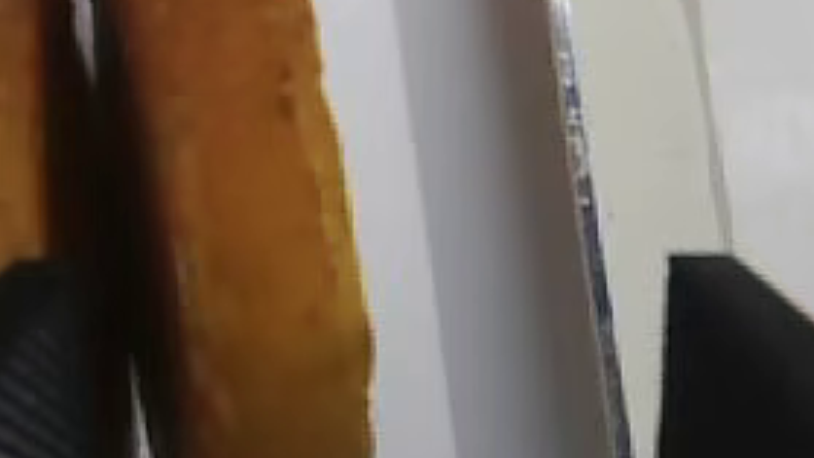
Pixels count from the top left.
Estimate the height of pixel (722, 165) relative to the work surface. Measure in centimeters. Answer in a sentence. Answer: It's 0.0 cm up.
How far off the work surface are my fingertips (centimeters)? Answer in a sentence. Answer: The drop is 12.8 cm.
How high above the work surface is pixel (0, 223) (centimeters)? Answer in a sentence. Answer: Its height is 10.5 cm.
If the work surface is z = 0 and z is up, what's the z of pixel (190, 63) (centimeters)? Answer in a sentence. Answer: It's 11.4 cm up.
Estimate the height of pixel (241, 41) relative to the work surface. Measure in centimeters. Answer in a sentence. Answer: It's 11.4 cm up.
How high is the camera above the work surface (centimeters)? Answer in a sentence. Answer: The camera is at 24.9 cm.
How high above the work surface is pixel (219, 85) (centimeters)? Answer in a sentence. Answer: Its height is 11.6 cm.
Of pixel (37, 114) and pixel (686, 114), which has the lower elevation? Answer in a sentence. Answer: It's pixel (686, 114).
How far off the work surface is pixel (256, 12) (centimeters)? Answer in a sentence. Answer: It's 11.2 cm up.
